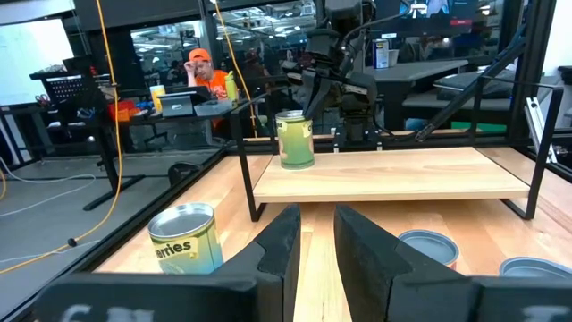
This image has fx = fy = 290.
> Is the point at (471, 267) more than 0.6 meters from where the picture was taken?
No
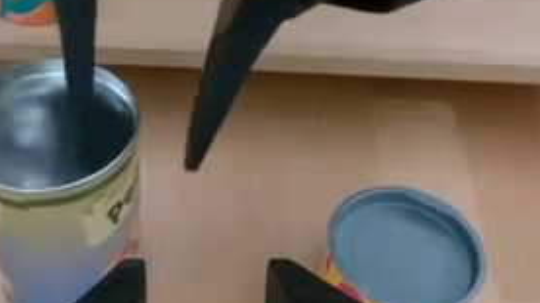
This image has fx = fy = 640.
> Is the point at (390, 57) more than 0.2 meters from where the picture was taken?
Yes
